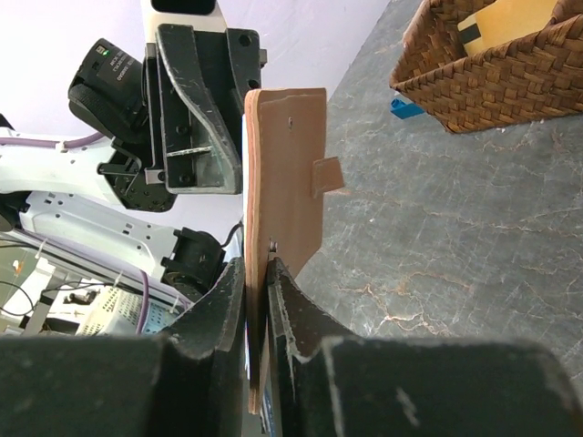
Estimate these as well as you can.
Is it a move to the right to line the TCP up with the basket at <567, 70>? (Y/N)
Y.
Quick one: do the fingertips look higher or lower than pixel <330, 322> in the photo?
Higher.
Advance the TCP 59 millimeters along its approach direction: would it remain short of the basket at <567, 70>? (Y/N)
Y.
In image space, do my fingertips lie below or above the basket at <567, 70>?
Below.
